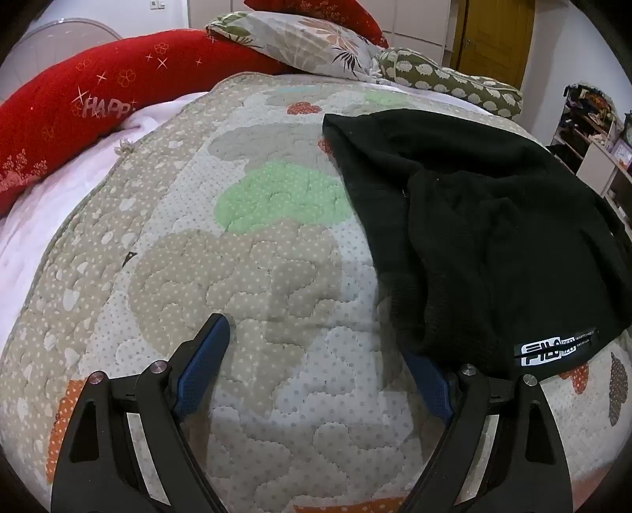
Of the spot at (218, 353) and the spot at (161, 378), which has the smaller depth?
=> Looks like the spot at (161, 378).
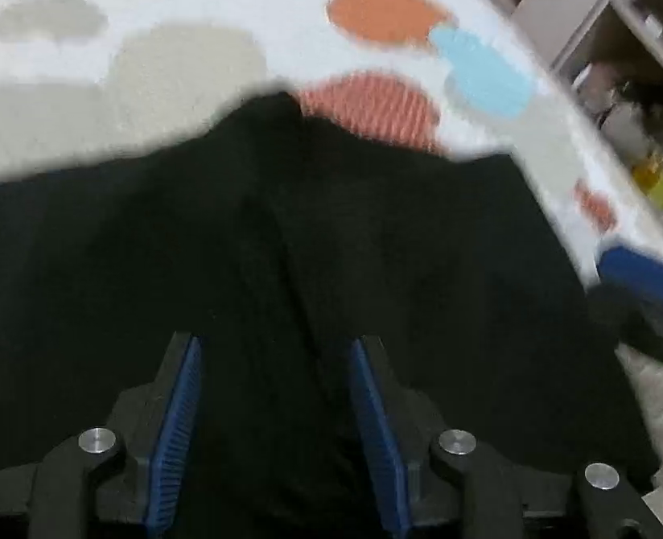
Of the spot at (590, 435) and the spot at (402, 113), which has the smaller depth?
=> Looks like the spot at (590, 435).
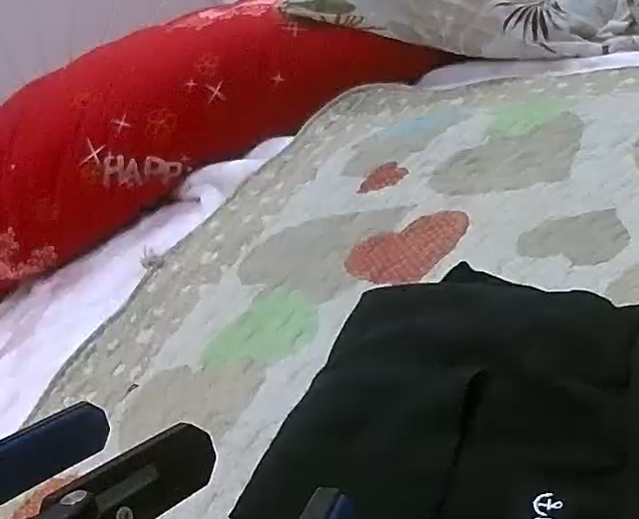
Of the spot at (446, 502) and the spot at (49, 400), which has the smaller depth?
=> Looks like the spot at (446, 502).
